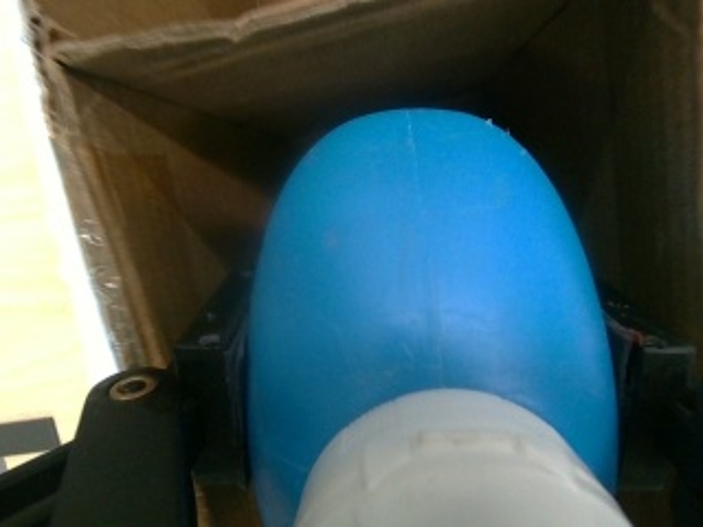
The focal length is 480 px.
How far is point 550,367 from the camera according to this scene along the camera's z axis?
71 mm

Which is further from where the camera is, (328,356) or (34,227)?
(34,227)

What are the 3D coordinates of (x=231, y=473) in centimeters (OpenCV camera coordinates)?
(-1.9, 3.4, 7.7)

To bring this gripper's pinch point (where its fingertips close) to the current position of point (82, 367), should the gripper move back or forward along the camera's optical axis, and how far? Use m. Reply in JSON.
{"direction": "forward", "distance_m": 0.174}

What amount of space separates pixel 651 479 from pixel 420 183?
61 millimetres

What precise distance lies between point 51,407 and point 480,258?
12.44 inches

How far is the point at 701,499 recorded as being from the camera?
0.213 feet

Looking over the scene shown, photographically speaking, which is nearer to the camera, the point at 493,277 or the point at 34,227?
the point at 493,277

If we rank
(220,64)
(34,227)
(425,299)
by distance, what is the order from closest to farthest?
(425,299) → (220,64) → (34,227)

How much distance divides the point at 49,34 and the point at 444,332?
76 mm

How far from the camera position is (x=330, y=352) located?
2.80 inches

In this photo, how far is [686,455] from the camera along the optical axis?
69 mm

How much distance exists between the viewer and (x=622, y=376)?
7.7 cm

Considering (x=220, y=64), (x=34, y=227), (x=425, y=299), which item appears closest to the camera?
(x=425, y=299)

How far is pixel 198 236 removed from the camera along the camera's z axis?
3.99 inches

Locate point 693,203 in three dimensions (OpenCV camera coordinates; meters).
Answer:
(0.057, -0.010, 0.078)

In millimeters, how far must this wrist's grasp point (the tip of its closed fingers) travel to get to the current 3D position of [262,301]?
43

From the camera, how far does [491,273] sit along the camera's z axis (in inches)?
2.86

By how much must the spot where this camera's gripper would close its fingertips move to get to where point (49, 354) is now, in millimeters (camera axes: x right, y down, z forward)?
(-194, 47, 176)

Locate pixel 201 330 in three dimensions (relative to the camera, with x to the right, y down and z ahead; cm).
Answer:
(-2.4, 1.1, 7.5)

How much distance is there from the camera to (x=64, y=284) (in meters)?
0.28

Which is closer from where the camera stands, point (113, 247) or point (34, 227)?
point (113, 247)

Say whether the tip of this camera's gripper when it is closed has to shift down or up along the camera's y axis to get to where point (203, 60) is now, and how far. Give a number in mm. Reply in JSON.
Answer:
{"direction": "up", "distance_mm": 44}

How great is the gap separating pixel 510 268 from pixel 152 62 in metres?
0.07

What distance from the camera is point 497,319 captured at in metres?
0.07

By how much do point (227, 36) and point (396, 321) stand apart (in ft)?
0.17

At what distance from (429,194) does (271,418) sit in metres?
0.04
